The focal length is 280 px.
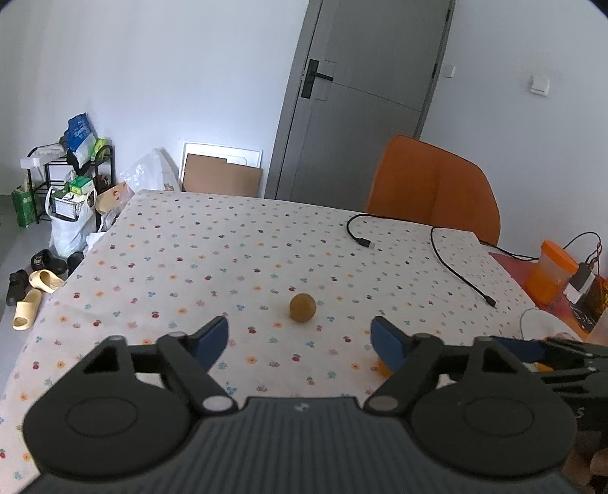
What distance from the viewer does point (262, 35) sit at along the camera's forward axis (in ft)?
3.80

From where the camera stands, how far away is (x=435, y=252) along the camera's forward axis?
0.45 meters

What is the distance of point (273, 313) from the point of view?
25.8 cm

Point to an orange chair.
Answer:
(433,182)

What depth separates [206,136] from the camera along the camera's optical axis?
4.686 ft

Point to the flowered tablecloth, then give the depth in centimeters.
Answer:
(227, 266), 30.0 centimeters

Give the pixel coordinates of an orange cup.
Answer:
[550, 269]

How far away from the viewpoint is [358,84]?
136.1 centimetres

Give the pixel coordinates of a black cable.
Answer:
(464,280)

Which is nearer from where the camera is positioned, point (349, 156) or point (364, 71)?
point (364, 71)

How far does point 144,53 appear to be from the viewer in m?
1.08

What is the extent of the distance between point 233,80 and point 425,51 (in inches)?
45.09

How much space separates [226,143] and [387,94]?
0.97m

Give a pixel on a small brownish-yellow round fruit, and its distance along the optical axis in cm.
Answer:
(303, 308), 25.2 cm

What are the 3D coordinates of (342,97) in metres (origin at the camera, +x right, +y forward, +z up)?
(0.224, 1.394, 0.875)

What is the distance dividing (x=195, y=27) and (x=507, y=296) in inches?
67.56

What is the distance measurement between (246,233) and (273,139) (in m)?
1.30

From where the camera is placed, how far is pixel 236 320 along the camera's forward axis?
0.788 feet

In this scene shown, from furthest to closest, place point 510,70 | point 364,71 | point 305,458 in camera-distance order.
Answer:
point 364,71
point 510,70
point 305,458

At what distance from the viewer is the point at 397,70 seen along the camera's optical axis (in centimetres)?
132.8

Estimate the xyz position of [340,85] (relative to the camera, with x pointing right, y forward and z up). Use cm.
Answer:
(21.0, 135.6, 93.0)

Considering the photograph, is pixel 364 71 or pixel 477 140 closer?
pixel 477 140
